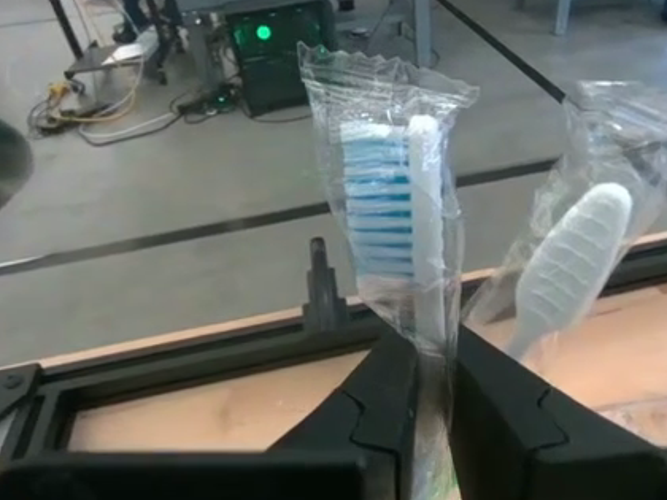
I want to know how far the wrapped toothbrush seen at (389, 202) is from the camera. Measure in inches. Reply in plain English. The wrapped toothbrush seen at (389, 202) is at a depth of 3.1 in.
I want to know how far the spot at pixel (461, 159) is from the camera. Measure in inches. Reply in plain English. The spot at pixel (461, 159) is at a depth of 82.2 in.
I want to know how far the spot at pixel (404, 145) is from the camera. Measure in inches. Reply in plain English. The spot at pixel (404, 145) is at a depth of 3.0 in.
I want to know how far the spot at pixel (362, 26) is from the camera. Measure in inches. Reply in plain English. The spot at pixel (362, 26) is at a depth of 123.8 in.
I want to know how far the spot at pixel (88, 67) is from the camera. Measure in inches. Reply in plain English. The spot at pixel (88, 67) is at a depth of 130.5 in.
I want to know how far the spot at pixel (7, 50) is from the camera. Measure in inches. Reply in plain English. The spot at pixel (7, 50) is at a depth of 159.7 in.
